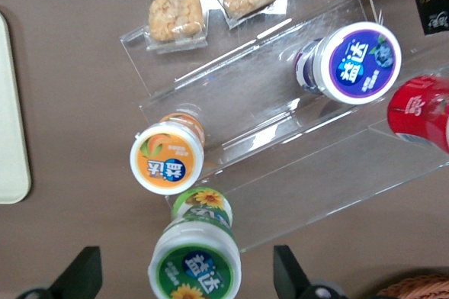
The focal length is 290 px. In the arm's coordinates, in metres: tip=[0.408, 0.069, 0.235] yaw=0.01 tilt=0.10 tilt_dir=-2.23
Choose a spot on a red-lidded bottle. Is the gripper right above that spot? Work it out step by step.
Red-lidded bottle: pixel (418, 110)
Spot straight below the gripper: (193, 233)
Offset right in the picture ≈ 0.147 m
Offset up in the picture ≈ 0.065 m
Picture right, in the arm's axes = (cos(yaw), sin(yaw)) = (cos(0.01), sin(0.01)) = (1.000, 0.010)
Picture up, in the arm's axes = (-sin(yaw), cos(yaw)) = (-0.010, 1.000)
Move = offset right × picture right + offset up × picture up = 0.147 × (1.000, 0.010) + 0.065 × (-0.010, 1.000) = (0.146, 0.066) m
Target = tip + move = (0.408, 0.069) + (0.146, 0.066) = (0.554, 0.135) m
Length of the move = √(0.146² + 0.066²) = 0.160 m
Lined up (within 0.02 m)? 0.160 ≥ 0.02, so no
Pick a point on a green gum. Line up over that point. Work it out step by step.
Green gum: pixel (195, 270)
Spot straight below the gripper: (193, 233)
Offset right in the picture ≈ 0.001 m
Offset up in the picture ≈ -0.021 m
Picture right, in the arm's axes = (cos(yaw), sin(yaw)) = (cos(0.01), sin(0.01)) = (1.000, 0.010)
Picture up, in the arm's axes = (-sin(yaw), cos(yaw)) = (-0.010, 1.000)
Move = offset right × picture right + offset up × picture up = 0.001 × (1.000, 0.010) + (-0.021) × (-0.010, 1.000) = (0.001, -0.021) m
Target = tip + move = (0.408, 0.069) + (0.001, -0.021) = (0.409, 0.048) m
Length of the move = √(0.001² + (-0.021)²) = 0.021 m
Lined up to begin with (within 0.02 m)? 0.021 ≥ 0.02, so no
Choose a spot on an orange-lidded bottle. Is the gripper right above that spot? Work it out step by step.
Orange-lidded bottle: pixel (168, 164)
Spot straight below the gripper: (193, 233)
Offset right in the picture ≈ -0.025 m
Offset up in the picture ≈ 0.026 m
Picture right, in the arm's axes = (cos(yaw), sin(yaw)) = (cos(0.01), sin(0.01)) = (1.000, 0.010)
Picture up, in the arm's axes = (-sin(yaw), cos(yaw)) = (-0.010, 1.000)
Move = offset right × picture right + offset up × picture up = -0.025 × (1.000, 0.010) + 0.026 × (-0.010, 1.000) = (-0.025, 0.026) m
Target = tip + move = (0.408, 0.069) + (-0.025, 0.026) = (0.383, 0.095) m
Length of the move = √((-0.025)² + 0.026²) = 0.036 m
Lined up (within 0.02 m)? 0.036 ≥ 0.02, so no
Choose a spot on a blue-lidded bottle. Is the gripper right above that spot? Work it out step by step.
Blue-lidded bottle: pixel (361, 62)
Spot straight below the gripper: (193, 233)
Offset right in the picture ≈ 0.112 m
Offset up in the picture ≈ 0.097 m
Picture right, in the arm's axes = (cos(yaw), sin(yaw)) = (cos(0.01), sin(0.01)) = (1.000, 0.010)
Picture up, in the arm's axes = (-sin(yaw), cos(yaw)) = (-0.010, 1.000)
Move = offset right × picture right + offset up × picture up = 0.112 × (1.000, 0.010) + 0.097 × (-0.010, 1.000) = (0.111, 0.098) m
Target = tip + move = (0.408, 0.069) + (0.111, 0.098) = (0.519, 0.167) m
Length of the move = √(0.111² + 0.098²) = 0.148 m
Lined up (within 0.02 m)? 0.148 ≥ 0.02, so no
